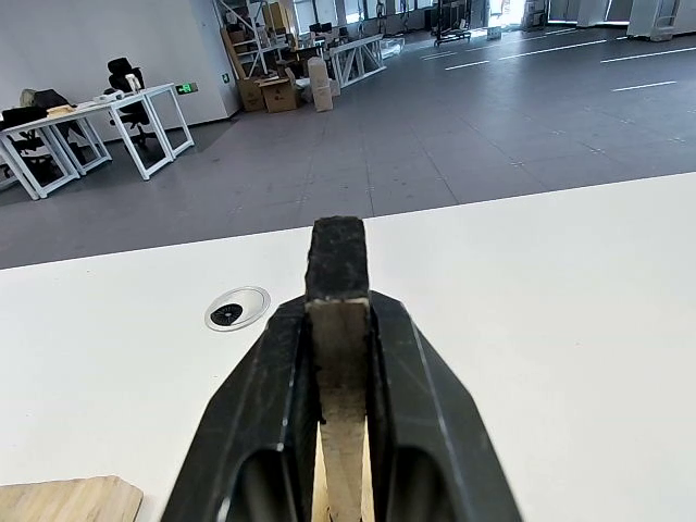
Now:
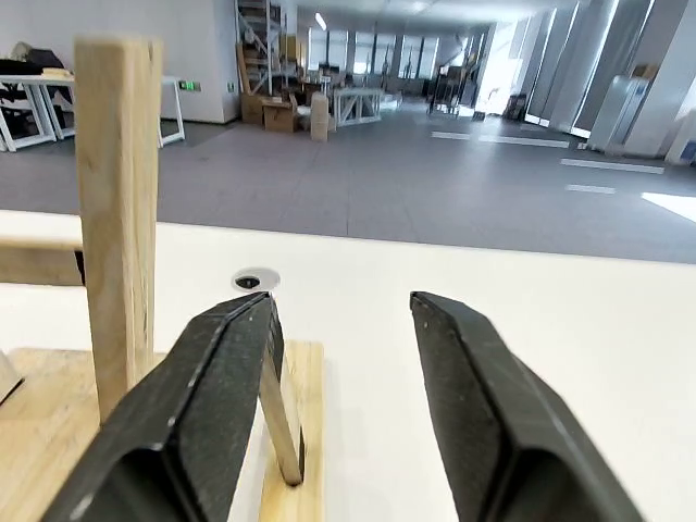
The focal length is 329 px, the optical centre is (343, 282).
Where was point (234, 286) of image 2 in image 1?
[208, 325]
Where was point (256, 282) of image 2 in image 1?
[237, 312]
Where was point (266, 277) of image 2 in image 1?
[251, 302]
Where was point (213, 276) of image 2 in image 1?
[187, 314]
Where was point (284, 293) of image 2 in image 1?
hidden
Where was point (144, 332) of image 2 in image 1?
out of view
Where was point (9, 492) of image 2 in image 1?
out of view
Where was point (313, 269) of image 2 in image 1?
hidden
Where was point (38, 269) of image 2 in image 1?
out of view
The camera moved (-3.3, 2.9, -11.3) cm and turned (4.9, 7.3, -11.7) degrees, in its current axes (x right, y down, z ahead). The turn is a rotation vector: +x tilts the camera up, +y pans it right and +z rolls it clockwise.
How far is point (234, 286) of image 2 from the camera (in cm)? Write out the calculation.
Same point in image 1: (208, 325)
Lens distortion: small
Corrected for the turn = (208, 325) rotated by (-4.9, -7.3, 11.7) degrees = (145, 322)
Disparity in x = 145 - 234 = -89 px
Pixels from centre = 145 - 343 = -198 px
Depth = (focal length * move right - pixels from centre * move ahead) / disparity = (329 * (-3.3) - (-198) * (-11.3)) / (-89) = (-1085.7 - 2237.4) / (-89) = -3323.1 / (-89) = 37.3 cm
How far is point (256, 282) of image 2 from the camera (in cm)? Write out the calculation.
Same point in image 1: (237, 312)
Lens distortion: small
Corrected for the turn = (237, 312) rotated by (-4.9, -7.3, 11.7) degrees = (180, 315)
Disparity in x = 180 - 256 = -76 px
Pixels from centre = 180 - 343 = -163 px
Depth = (focal length * move right - pixels from centre * move ahead) / disparity = (329 * (-3.3) - (-163) * (-11.3)) / (-76) = (-1085.7 - 1841.9) / (-76) = -2927.6 / (-76) = 38.5 cm
